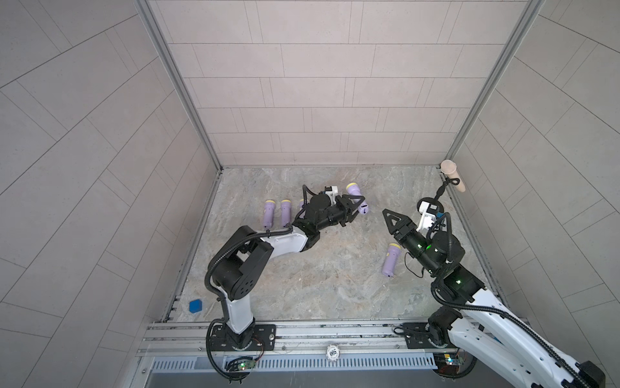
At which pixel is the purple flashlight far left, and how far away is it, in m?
(270, 204), 1.004 m
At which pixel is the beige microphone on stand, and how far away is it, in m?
(448, 167), 0.823 m
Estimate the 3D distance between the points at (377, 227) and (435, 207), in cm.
37.7
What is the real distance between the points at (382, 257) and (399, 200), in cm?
30.0
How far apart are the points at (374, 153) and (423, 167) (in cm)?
26.5
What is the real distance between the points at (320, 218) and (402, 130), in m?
0.652
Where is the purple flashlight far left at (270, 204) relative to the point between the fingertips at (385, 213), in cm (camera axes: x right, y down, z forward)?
-40.7, -0.3, 29.4
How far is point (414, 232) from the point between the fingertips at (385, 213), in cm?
10.4
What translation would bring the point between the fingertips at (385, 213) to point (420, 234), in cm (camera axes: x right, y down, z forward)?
7.4, 4.8, -7.5
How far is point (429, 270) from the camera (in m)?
0.596
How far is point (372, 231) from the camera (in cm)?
97.6
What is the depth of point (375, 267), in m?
0.881
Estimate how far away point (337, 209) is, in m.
0.759
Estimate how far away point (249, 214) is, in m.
1.026
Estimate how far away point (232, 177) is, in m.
1.157
